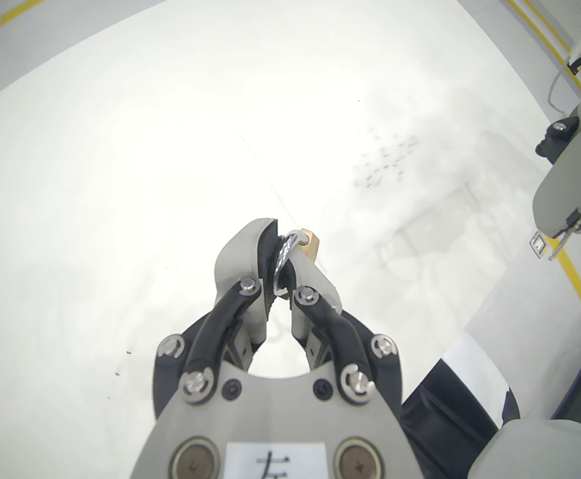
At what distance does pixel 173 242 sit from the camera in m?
0.227

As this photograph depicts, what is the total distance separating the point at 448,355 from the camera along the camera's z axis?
0.583 m

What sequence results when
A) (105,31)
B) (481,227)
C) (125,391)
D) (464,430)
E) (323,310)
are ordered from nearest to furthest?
(323,310) < (125,391) < (105,31) < (481,227) < (464,430)

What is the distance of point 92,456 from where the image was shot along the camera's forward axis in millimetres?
191

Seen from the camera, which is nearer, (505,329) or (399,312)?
(399,312)

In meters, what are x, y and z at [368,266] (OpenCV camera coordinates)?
(0.105, 0.032, 0.263)

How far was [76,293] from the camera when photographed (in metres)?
0.206

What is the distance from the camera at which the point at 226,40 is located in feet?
0.858

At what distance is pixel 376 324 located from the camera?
0.259 metres

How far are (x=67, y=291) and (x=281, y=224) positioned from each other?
9.00 inches

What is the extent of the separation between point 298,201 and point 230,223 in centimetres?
8.2

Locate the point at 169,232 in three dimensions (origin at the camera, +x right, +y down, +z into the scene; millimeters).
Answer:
(-119, -8, 227)

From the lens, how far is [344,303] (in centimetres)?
25.4

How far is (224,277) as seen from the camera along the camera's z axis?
3.54 inches

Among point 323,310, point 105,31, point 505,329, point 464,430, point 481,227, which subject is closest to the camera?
point 323,310

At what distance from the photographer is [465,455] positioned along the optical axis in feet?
1.667

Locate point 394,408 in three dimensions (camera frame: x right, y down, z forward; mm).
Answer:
(33, 50, 61)

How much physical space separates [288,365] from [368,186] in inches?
9.16

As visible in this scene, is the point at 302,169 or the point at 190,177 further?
the point at 302,169

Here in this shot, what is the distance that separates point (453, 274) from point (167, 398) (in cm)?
34.7

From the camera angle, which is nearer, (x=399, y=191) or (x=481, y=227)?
(x=399, y=191)

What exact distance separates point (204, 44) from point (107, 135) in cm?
16.2

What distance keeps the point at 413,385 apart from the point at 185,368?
1.020 feet
